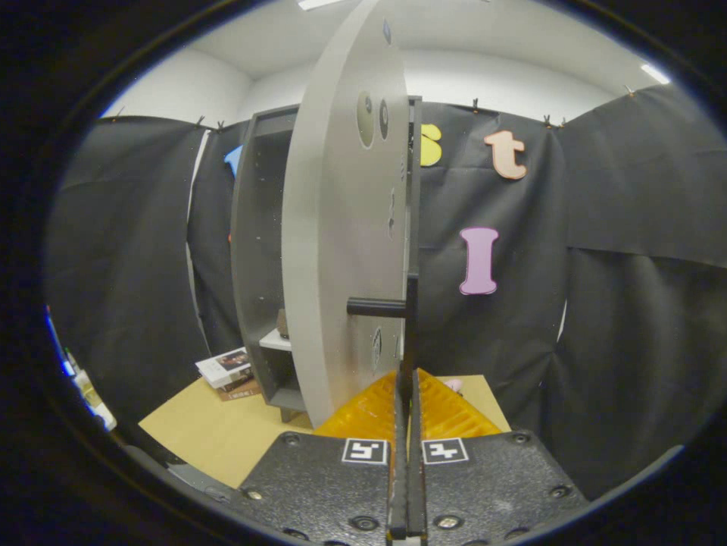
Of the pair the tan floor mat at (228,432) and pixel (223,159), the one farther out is pixel (223,159).
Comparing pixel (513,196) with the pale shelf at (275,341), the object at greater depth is pixel (513,196).
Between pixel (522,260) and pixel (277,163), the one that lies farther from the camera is pixel (522,260).
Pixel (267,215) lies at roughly 0.596 m from the camera.
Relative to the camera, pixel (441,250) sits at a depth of 0.959 m.
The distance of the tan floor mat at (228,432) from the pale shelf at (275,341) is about 0.426 m.
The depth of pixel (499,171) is 0.874 m.
